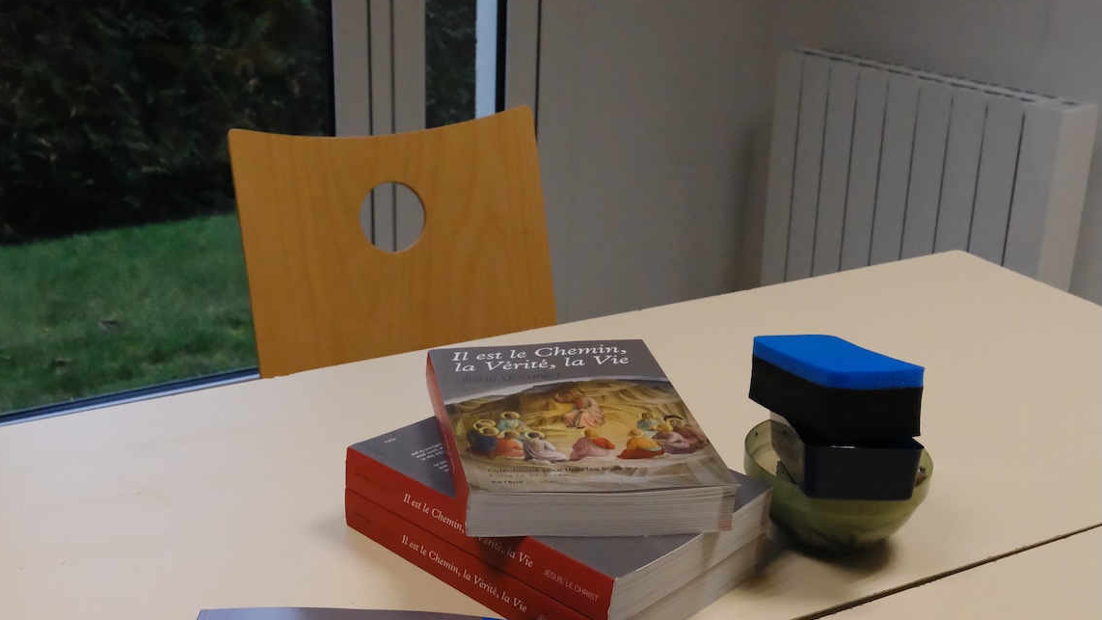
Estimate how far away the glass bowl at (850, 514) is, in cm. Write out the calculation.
Opposite edges: (744, 466), (926, 496)
Physical size ≈ 13.3 cm
Apparent size = √((926 - 744)² + (496 - 466)²) = 184 px
Focal length ≈ 1290 px
Depth = focal length × physical size / apparent size = 1290 × 13.3 / 184 = 93.2 cm
